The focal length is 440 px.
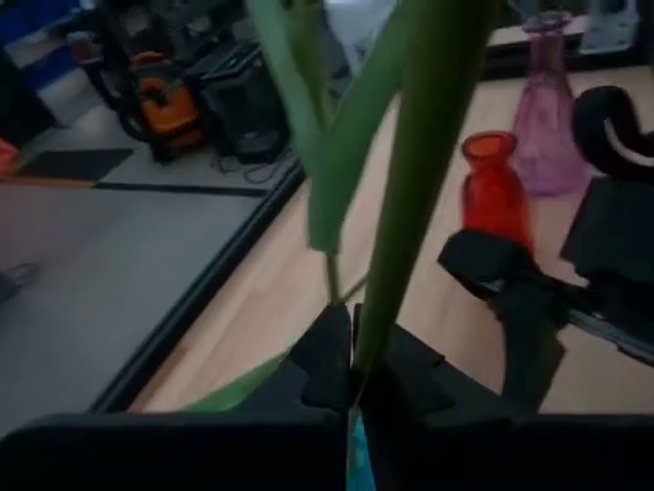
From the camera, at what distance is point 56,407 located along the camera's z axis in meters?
1.513

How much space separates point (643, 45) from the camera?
497 millimetres

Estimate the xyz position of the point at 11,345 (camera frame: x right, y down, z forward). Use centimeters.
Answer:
(-137.6, 43.7, 186.5)

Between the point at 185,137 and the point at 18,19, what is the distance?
231.2cm

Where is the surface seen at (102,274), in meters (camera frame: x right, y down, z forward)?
(-1.069, 0.139, 2.064)

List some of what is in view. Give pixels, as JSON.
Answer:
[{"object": "green stem", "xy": [401, 205]}]

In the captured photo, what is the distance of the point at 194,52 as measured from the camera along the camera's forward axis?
299.5 cm

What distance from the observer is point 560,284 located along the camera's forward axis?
0.217m

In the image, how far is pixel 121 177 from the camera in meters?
2.860

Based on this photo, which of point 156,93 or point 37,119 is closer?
point 156,93

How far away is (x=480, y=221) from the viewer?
12.86 inches

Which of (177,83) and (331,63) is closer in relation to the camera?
(177,83)

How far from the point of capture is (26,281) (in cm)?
224.1

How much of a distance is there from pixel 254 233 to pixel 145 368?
183 millimetres

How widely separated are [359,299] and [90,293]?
1949 mm

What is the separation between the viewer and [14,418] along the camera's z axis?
153.8cm

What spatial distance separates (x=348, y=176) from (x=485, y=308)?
0.793 ft

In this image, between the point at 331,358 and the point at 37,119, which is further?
the point at 37,119
